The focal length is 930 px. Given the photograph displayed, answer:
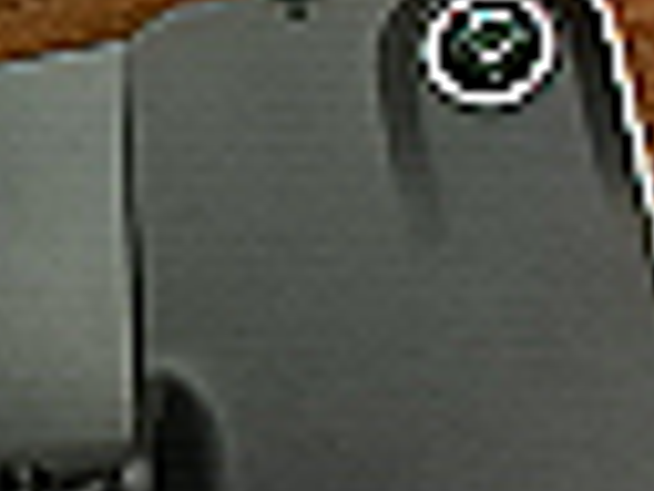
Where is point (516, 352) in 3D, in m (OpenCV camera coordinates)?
(0.078, 0.046, 0.422)

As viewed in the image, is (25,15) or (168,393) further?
(25,15)

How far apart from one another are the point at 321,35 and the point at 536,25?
0.095 metres

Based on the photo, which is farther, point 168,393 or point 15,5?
point 15,5

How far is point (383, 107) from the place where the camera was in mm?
442

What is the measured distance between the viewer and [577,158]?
43.1 centimetres

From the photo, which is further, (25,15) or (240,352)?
(25,15)

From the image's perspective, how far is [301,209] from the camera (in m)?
0.437

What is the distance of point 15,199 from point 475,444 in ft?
0.864

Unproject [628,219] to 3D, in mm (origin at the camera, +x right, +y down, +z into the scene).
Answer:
(124, -11, 426)

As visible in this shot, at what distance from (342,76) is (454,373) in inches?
5.72

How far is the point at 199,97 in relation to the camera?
0.452 metres

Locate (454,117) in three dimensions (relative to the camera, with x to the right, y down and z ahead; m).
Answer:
(0.056, -0.058, 0.438)

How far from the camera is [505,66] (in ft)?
1.433

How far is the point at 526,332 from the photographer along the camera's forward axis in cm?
42.3

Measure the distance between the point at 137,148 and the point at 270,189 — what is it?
0.071 m

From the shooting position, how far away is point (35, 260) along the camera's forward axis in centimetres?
47.4

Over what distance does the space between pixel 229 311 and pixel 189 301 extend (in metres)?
0.020

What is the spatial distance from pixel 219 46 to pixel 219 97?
2.7cm

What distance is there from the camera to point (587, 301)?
1.387 feet

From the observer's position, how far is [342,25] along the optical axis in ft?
1.480
